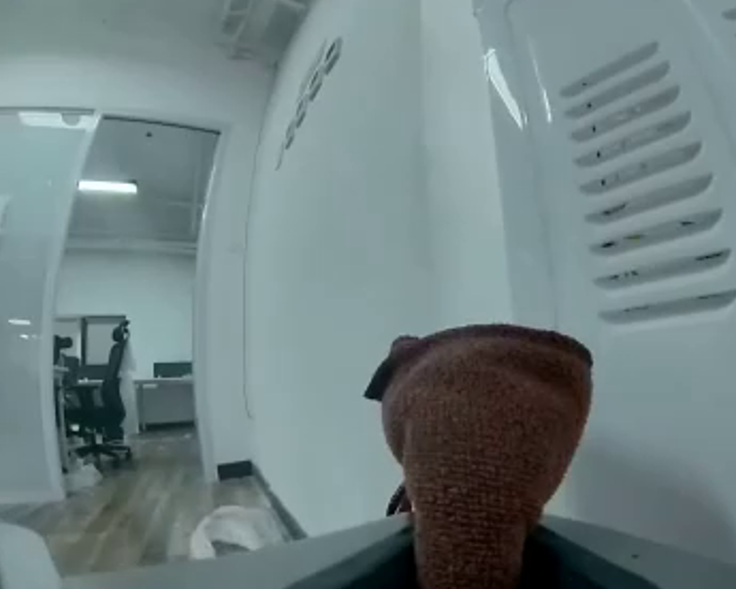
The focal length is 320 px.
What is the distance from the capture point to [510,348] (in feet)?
0.241

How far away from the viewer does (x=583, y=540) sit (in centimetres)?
5.2

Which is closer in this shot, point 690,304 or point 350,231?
point 690,304

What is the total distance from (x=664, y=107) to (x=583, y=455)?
138 millimetres

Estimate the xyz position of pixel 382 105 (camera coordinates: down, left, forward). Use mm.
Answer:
(-323, -10, 539)

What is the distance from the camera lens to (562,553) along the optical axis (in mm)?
49

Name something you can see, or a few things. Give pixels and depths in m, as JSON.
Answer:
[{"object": "cloth", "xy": [485, 434], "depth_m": 0.062}]

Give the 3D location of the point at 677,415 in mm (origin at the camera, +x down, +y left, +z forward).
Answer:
(35, -93, 63)

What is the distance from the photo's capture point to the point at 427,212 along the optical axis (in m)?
0.387

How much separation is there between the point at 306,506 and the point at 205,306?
1477 millimetres

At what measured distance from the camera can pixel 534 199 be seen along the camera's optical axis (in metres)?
0.131

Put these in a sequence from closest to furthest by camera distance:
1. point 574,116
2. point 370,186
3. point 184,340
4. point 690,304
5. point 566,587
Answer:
point 566,587, point 690,304, point 574,116, point 370,186, point 184,340

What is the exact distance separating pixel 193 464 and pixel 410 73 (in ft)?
9.068

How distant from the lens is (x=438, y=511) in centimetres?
6.2

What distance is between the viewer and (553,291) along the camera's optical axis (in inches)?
4.54

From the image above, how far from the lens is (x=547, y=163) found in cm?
12.6

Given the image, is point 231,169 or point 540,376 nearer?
point 540,376

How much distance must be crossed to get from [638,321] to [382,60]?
673 millimetres
